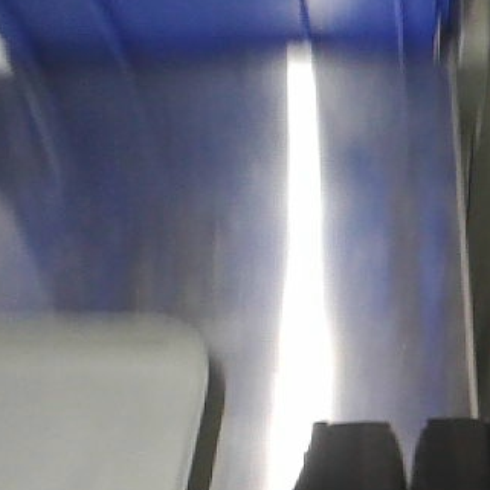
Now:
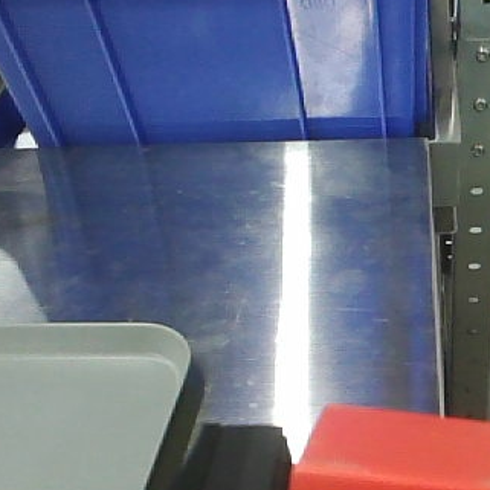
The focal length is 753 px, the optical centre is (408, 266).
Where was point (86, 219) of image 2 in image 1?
[78, 166]
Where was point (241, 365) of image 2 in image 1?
[260, 354]
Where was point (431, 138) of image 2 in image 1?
[455, 45]
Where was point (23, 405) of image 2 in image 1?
[41, 416]
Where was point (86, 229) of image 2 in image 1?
[80, 181]
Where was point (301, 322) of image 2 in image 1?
[320, 305]
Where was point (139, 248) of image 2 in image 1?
[140, 206]
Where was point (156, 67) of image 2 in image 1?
out of view
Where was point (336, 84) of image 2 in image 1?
out of view
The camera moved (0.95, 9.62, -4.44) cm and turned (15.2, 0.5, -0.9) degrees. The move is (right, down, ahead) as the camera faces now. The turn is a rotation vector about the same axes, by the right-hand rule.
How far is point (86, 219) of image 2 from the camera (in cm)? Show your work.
In image 1: (78, 166)
Lens distortion: small
Corrected for the turn = (78, 166) rotated by (-15.2, -0.5, 0.9) degrees = (70, 362)
Parallax in y = 362 - 219 = 143 px
Pixels from centre = 362 - 266 = 96 px
Depth = (focal length * move down - pixels from centre * move ahead) / parallax = (753 * 9.62 - 96 * (-4.44)) / 143 = (7243.86 - (-426.24)) / 143 = 7670.1 / 143 = 53.6 cm
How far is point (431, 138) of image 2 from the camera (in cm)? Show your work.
In image 1: (455, 45)
Lens distortion: small
Corrected for the turn = (455, 45) rotated by (-15.2, -0.5, 0.9) degrees = (448, 252)
Parallax in y = 252 - 138 = 114 px
Pixels from centre = 252 - 266 = -14 px
Depth = (focal length * move down - pixels from centre * move ahead) / parallax = (753 * 9.62 - (-14) * (-4.44)) / 114 = (7243.86 - 62.16) / 114 = 7181.7 / 114 = 63.0 cm
